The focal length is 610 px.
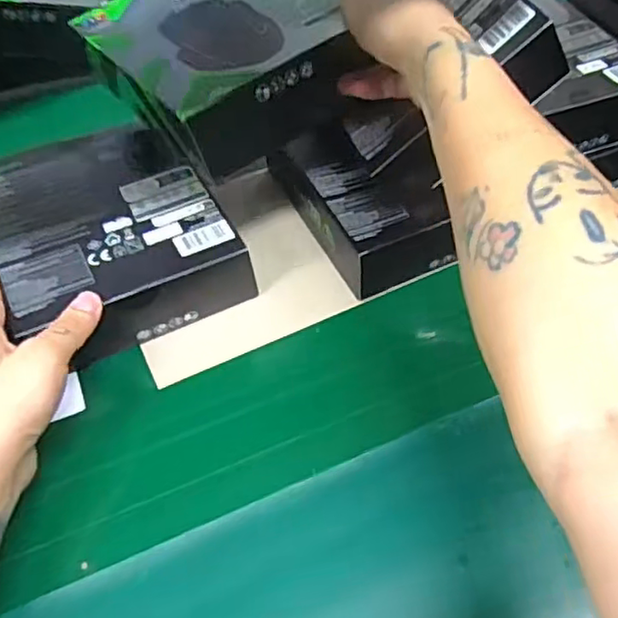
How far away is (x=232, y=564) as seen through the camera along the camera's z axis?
0.351 meters

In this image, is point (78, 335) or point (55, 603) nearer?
point (55, 603)

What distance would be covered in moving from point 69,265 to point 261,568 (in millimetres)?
243

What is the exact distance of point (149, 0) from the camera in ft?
1.622

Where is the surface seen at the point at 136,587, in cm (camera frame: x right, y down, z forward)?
(-9.2, 15.3, 34.6)

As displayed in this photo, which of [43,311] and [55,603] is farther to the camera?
[43,311]

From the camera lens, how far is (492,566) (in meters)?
0.339

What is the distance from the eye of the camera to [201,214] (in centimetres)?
47.4

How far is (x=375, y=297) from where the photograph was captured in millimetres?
472

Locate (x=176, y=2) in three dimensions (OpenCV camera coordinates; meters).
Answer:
(-0.095, -0.227, 0.483)

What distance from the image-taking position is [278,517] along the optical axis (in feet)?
1.195

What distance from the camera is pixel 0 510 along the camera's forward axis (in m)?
0.346

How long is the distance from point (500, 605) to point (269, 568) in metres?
0.134

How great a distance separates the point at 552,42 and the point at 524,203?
0.226 meters

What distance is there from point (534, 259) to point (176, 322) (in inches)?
11.93

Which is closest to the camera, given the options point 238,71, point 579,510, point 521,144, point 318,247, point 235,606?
point 579,510

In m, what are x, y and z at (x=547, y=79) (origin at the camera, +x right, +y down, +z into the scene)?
(0.167, -0.160, 0.410)

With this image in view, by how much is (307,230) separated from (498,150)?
0.891 ft

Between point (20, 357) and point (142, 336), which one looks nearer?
point (20, 357)

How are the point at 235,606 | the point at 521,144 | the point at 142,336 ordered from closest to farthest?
the point at 521,144 → the point at 235,606 → the point at 142,336

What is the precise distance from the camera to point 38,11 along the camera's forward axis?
614mm

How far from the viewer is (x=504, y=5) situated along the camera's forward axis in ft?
1.355

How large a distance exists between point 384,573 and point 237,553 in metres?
0.086
